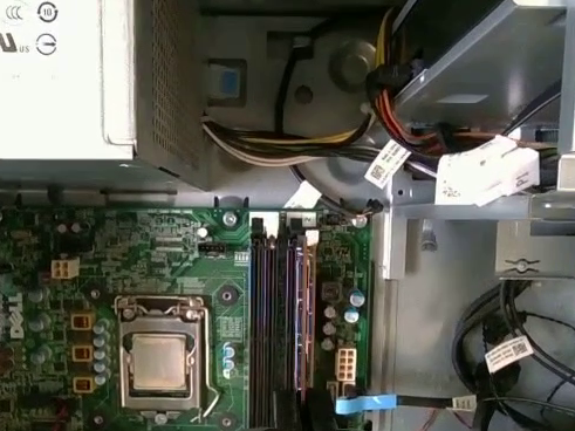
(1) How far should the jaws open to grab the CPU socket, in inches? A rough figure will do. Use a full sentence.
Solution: A grasp on the CPU socket requires a jaw opening of about 2 inches.
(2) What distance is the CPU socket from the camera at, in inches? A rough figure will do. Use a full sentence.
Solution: The camera is separated from the CPU socket by 10 inches.
